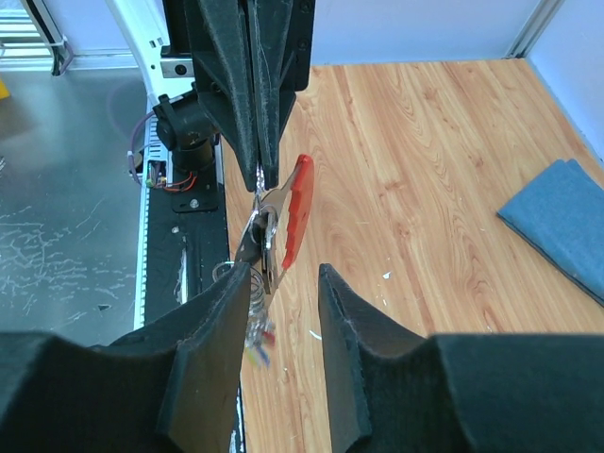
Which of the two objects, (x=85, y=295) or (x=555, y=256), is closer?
(x=85, y=295)

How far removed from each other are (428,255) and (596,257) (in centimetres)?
26.4

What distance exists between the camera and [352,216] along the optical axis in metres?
0.594

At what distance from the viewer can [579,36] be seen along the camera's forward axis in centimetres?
74.4

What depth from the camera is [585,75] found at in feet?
2.421

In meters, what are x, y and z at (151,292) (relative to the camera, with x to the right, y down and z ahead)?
(-0.203, 0.093, 0.503)

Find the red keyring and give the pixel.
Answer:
(297, 209)

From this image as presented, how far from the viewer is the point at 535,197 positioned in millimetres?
622

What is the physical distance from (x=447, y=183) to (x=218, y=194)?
395 millimetres

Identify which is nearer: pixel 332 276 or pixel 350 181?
pixel 332 276

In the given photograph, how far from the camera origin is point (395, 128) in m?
0.701

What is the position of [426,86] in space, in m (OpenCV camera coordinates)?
(0.268, -0.291, 0.771)

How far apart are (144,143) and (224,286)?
594 millimetres

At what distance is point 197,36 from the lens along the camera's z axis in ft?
0.567

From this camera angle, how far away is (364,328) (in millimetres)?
82

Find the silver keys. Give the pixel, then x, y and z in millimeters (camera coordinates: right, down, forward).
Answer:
[265,242], at (-14, 8, 159)

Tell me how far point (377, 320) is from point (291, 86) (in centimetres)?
14.4

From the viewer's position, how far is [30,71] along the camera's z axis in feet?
2.292

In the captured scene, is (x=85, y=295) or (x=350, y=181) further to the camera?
(x=350, y=181)
